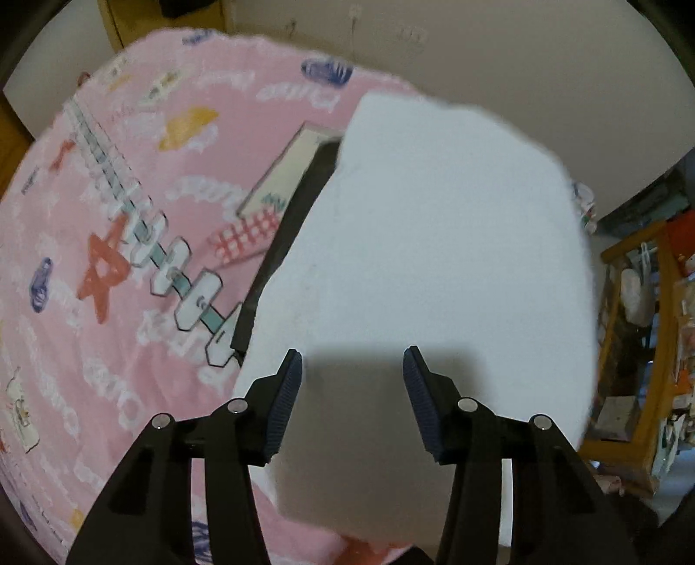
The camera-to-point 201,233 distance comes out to 30 cm.
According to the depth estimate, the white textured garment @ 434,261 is 16 cm from the camera.
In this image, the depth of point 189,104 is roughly 35 cm.
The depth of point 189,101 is 36 cm.
